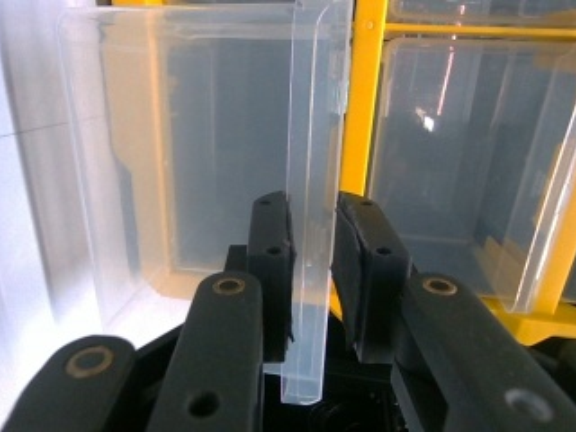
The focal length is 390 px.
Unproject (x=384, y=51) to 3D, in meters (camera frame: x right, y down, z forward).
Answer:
(0.040, -0.069, 0.164)

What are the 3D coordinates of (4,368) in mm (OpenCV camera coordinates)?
(-100, 54, 135)

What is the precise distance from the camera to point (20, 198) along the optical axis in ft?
0.440

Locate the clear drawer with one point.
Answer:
(197,170)

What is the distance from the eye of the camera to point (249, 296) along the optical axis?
7.0 centimetres

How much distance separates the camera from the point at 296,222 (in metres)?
0.092

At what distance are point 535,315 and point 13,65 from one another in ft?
0.766

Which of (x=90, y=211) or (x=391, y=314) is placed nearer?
(x=391, y=314)

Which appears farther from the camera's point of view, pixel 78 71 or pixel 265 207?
pixel 78 71

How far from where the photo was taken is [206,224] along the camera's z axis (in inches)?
7.68

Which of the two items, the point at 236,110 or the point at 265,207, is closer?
the point at 265,207

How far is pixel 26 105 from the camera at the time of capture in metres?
0.133

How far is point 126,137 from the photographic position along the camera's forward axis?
0.590ft

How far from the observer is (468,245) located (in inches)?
9.17

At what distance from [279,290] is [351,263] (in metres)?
0.019

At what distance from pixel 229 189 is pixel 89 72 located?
0.077 metres

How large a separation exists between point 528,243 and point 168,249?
17.1cm

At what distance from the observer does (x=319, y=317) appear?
0.098 meters
